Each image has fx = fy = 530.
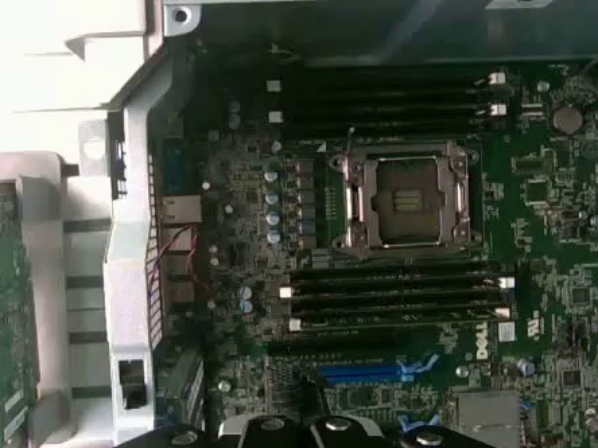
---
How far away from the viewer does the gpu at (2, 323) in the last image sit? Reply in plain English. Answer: About 30.1 cm.
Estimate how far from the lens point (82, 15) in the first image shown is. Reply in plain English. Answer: The depth is 20.1 cm.
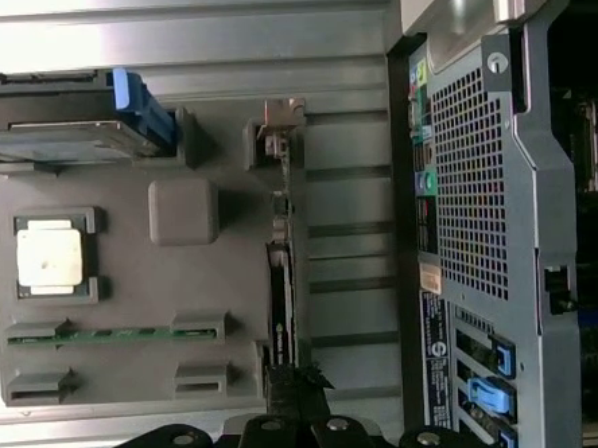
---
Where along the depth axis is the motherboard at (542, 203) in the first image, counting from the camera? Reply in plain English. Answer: The motherboard at (542, 203) in the first image sits about 37.6 cm away.
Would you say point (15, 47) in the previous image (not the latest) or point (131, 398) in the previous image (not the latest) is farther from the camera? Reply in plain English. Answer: Point (15, 47) in the previous image (not the latest) lies farther out.
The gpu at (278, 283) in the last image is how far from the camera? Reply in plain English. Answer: It's roughly 29.5 cm from the lens.
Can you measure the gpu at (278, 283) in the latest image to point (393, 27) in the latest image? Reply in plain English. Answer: Estimated: 18.1 cm.
